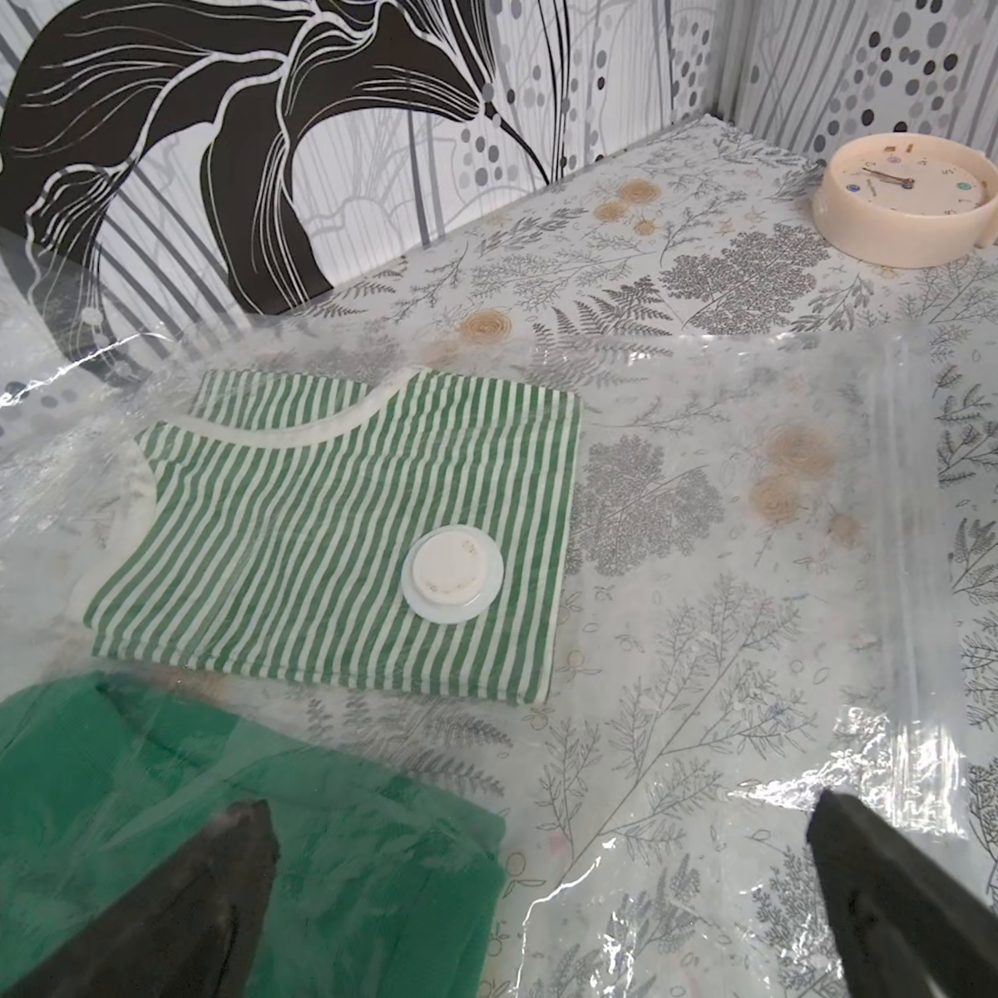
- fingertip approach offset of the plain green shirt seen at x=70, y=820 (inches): 3.8
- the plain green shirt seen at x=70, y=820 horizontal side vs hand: left
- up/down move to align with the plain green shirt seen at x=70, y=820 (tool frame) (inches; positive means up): -5.5
